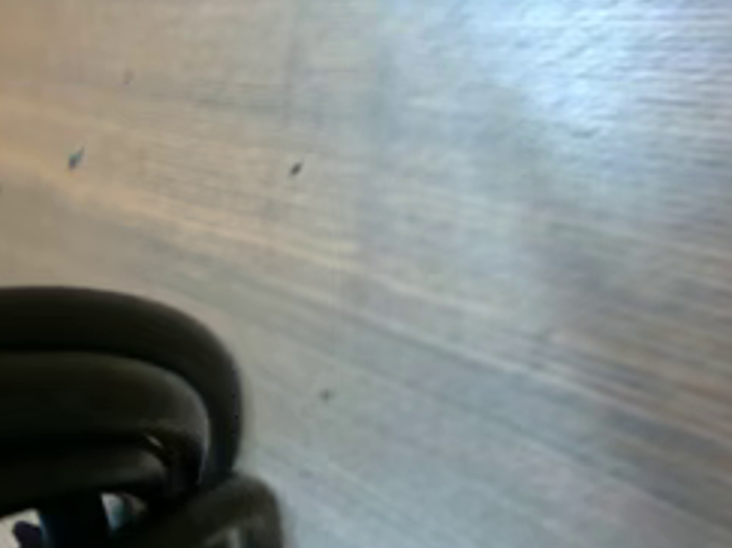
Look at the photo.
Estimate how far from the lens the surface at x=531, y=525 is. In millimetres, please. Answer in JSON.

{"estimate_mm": 251}

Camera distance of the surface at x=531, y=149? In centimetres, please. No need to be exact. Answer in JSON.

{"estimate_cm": 25}

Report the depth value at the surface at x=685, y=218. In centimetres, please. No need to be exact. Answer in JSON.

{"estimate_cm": 23}

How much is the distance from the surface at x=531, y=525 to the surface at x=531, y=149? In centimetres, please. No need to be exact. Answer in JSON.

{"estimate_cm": 9}

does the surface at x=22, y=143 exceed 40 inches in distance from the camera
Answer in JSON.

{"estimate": false}

